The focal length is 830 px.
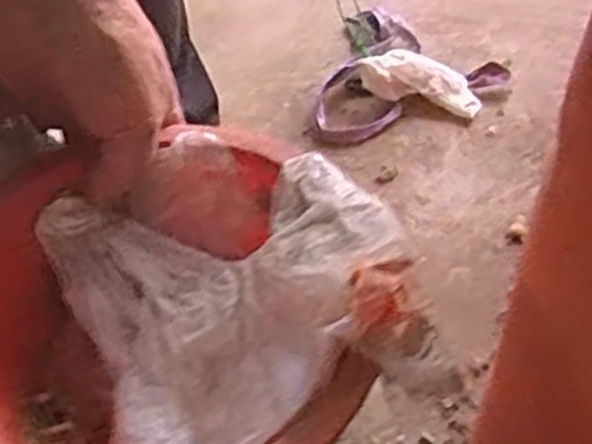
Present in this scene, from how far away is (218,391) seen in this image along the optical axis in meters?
0.34

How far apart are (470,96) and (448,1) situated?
14.7 cm

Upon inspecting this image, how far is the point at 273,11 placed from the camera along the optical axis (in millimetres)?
832

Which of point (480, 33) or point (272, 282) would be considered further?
point (480, 33)

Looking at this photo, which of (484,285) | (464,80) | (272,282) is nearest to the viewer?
(272,282)

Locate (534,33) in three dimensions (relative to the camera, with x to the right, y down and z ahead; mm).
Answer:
(235, -185, 812)

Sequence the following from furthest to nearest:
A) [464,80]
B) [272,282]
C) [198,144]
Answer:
[464,80] > [198,144] > [272,282]

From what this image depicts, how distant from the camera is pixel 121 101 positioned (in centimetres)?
35.4

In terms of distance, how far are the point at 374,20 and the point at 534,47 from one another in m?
0.16

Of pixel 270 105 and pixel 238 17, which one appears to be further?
pixel 238 17

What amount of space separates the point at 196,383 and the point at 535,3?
63.7 cm

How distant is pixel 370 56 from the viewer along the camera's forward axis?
0.73m

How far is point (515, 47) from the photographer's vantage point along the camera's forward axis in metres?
0.79

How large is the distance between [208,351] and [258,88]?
0.44 m

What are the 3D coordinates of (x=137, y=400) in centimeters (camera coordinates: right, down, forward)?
(-6.8, 7.7, 36.2)

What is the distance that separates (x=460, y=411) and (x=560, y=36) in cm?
43.6

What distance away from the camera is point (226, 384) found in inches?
13.36

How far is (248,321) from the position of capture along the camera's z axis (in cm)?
33.7

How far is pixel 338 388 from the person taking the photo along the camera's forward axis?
304 mm

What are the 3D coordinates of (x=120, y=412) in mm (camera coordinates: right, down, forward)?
(-75, 82, 362)

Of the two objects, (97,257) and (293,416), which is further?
(97,257)

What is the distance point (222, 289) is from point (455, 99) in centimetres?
42.1

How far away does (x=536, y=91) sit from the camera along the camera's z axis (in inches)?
29.89
